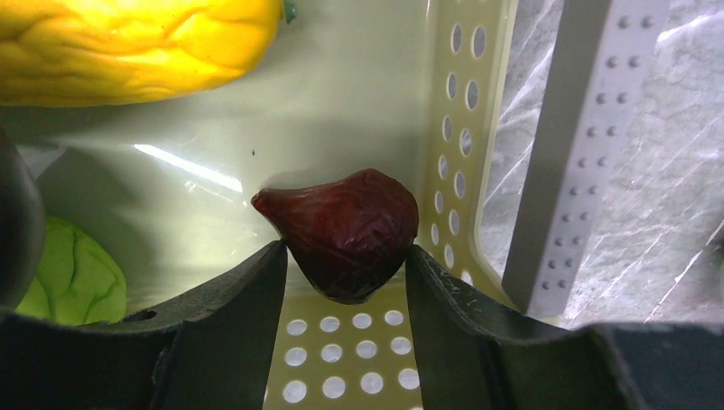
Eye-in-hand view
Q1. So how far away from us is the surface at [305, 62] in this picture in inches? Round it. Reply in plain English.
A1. The estimated depth of the surface at [305, 62] from the camera is 5 inches.

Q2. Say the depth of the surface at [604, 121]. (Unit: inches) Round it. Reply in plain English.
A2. The camera sees the surface at [604, 121] at a depth of 3 inches.

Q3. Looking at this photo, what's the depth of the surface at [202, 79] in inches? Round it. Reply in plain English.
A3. The distance from the camera to the surface at [202, 79] is 4 inches.

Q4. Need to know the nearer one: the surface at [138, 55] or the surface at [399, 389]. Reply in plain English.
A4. Measured from the camera, the closer of the surface at [138, 55] and the surface at [399, 389] is the surface at [138, 55].

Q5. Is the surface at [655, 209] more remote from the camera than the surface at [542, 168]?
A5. yes

